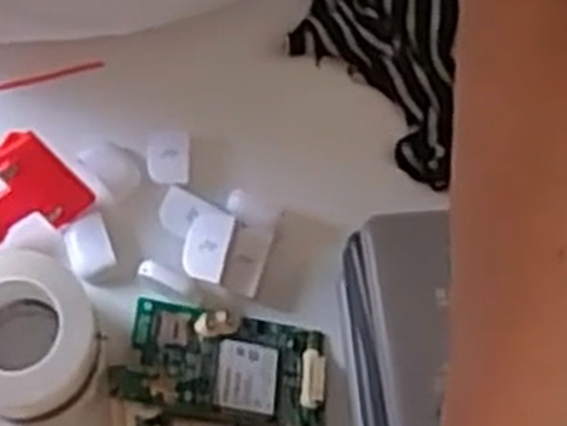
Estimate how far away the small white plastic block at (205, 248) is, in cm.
48.4
